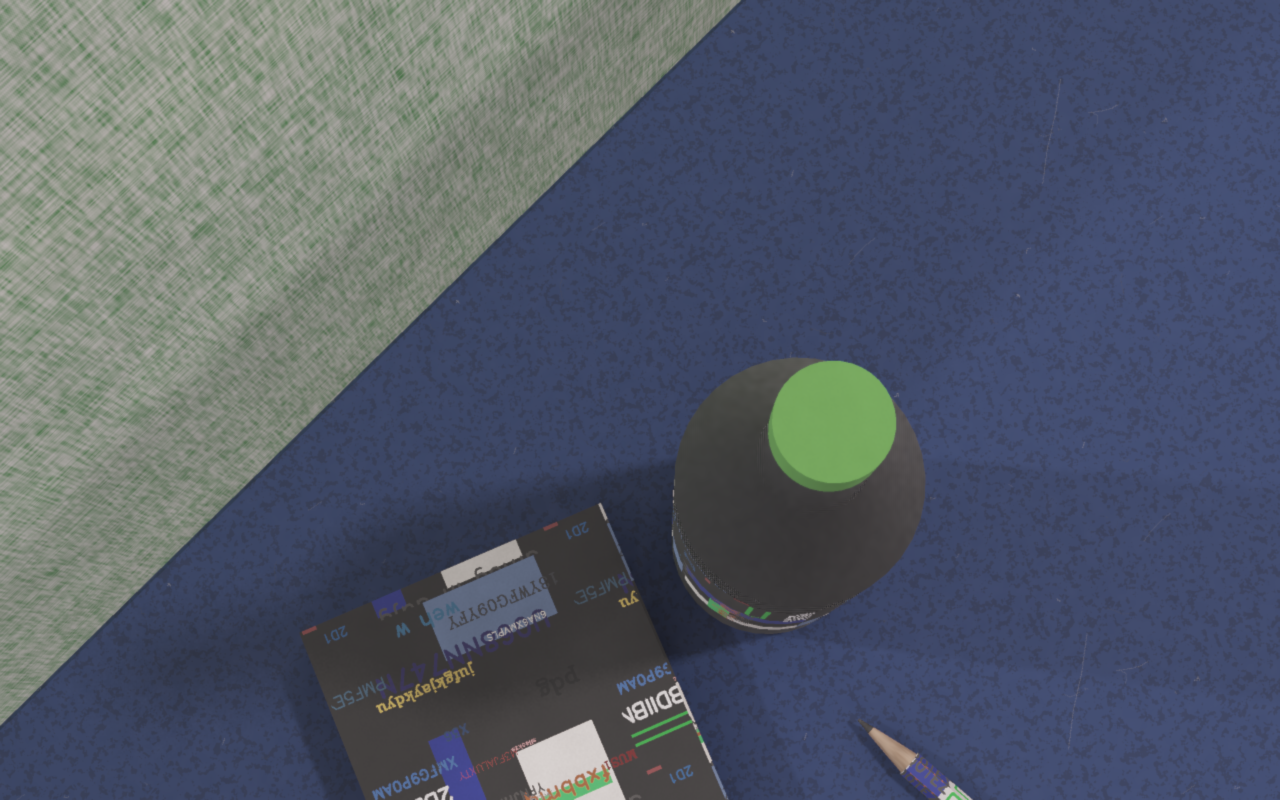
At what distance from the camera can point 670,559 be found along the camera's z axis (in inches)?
29.44

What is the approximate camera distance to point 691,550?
580mm

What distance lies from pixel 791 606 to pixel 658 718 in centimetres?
17.0

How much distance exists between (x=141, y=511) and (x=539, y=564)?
55.6cm

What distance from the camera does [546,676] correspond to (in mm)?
718

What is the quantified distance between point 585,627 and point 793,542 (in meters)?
0.211

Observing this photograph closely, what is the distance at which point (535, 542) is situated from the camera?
727 millimetres

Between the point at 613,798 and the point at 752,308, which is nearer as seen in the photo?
the point at 613,798

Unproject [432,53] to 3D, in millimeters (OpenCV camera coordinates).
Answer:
(-110, -184, 994)

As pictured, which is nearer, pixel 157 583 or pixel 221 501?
pixel 157 583

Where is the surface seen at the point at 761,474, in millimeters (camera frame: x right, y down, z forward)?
(33, 20, 507)

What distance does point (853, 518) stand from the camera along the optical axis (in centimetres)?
52.1

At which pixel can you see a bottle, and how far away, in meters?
[793, 493], 0.487 meters

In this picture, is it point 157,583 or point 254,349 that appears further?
point 254,349

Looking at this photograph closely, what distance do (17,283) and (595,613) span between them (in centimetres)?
30.2

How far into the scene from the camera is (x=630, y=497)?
0.752 metres

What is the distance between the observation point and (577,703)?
71.7 centimetres

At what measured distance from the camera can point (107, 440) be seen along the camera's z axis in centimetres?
105.4
